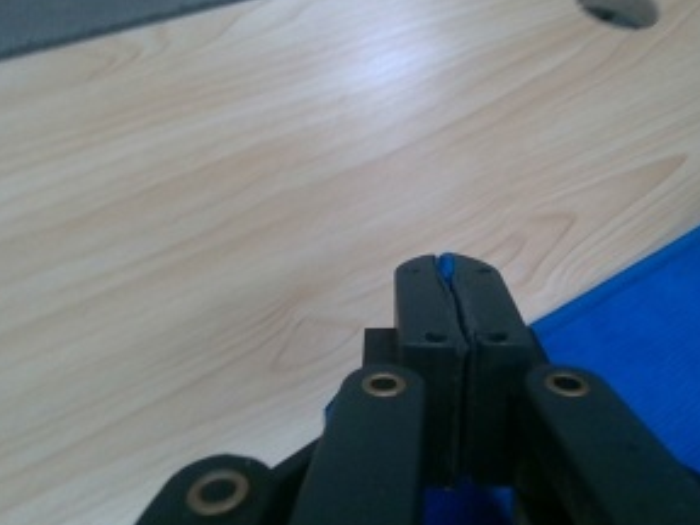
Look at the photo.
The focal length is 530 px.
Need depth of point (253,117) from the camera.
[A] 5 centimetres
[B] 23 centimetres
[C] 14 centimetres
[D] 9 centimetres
[B] 23 centimetres

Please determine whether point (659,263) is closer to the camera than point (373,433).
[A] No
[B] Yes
[A] No

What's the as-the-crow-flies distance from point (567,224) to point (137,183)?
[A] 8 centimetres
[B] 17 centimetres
[B] 17 centimetres

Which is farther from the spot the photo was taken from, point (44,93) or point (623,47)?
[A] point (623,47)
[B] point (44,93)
[A] point (623,47)

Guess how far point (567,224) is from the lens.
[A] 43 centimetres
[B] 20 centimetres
[B] 20 centimetres

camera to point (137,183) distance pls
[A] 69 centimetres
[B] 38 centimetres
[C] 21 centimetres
[C] 21 centimetres

